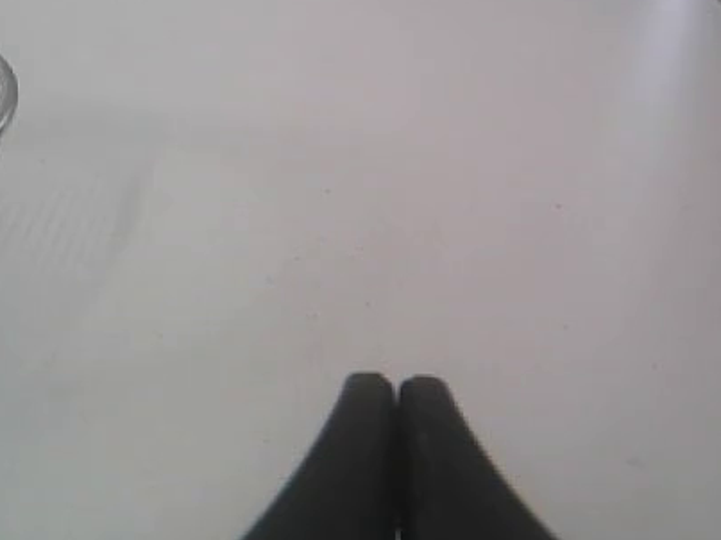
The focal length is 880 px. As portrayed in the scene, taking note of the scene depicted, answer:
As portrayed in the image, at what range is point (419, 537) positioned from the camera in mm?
84

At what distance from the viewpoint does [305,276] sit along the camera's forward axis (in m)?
0.39

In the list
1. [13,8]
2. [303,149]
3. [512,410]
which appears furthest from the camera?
[13,8]

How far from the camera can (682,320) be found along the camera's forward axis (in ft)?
1.20

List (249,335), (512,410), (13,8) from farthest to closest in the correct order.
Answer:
1. (13,8)
2. (249,335)
3. (512,410)

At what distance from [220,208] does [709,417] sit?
23.6 centimetres

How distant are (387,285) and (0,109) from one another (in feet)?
0.58

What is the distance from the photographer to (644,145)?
1.548 feet

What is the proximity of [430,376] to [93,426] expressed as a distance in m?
0.12

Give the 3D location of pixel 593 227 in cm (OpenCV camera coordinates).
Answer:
(11.0, -2.0, 41.4)

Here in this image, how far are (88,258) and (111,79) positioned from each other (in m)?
0.17

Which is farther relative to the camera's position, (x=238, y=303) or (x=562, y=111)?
(x=562, y=111)

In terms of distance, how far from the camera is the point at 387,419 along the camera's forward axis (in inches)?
4.04

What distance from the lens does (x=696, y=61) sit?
1.800 ft

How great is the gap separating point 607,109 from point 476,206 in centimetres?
12.8

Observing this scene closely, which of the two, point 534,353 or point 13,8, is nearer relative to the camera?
point 534,353

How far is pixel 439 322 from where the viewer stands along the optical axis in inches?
14.37

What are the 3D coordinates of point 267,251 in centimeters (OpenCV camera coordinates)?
(-4.2, -0.9, 40.2)

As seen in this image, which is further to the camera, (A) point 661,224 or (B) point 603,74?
(B) point 603,74

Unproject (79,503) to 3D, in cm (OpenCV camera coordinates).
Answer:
(-9.2, 7.6, 30.1)

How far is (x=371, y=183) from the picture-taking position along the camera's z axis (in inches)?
17.45

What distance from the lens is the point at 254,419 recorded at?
0.33m

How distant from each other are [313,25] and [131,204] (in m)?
0.22
